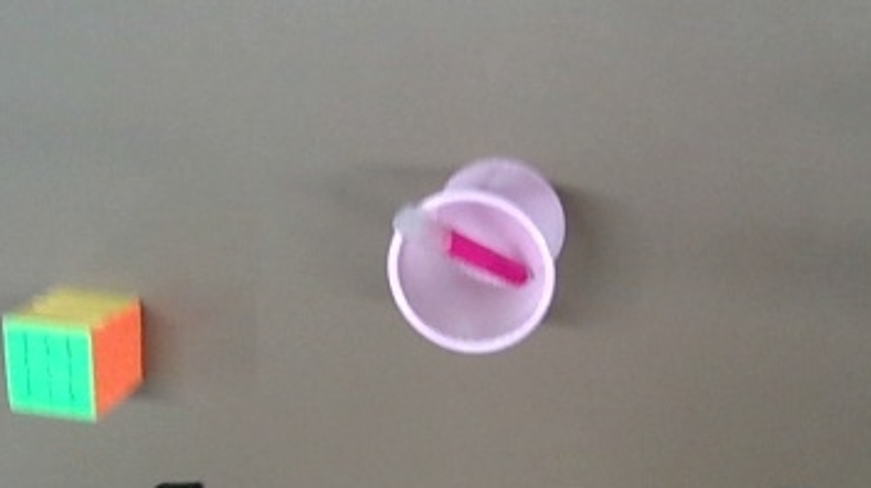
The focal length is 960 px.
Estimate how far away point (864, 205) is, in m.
0.574
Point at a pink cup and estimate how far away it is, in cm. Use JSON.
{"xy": [502, 203], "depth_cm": 50.0}
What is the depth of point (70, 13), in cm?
60.4
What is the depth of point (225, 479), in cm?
66.9
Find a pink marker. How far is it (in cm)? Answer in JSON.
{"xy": [462, 250], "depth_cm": 53.5}
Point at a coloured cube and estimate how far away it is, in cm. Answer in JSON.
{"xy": [75, 348], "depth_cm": 59.3}
